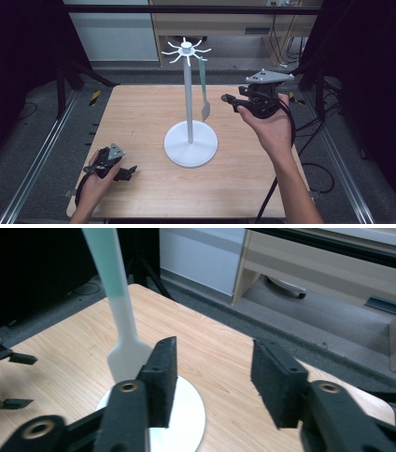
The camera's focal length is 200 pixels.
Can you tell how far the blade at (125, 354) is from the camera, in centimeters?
15.5 centimeters
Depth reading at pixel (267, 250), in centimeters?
130.2 centimeters
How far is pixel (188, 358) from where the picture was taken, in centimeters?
50.0 centimeters
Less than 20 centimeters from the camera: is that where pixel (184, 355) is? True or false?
False
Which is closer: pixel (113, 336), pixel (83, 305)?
Pixel (113, 336)
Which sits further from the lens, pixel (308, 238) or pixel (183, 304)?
Pixel (183, 304)
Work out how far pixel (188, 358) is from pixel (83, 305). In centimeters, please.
144.3 centimeters
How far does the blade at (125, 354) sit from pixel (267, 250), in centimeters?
138.4 centimeters
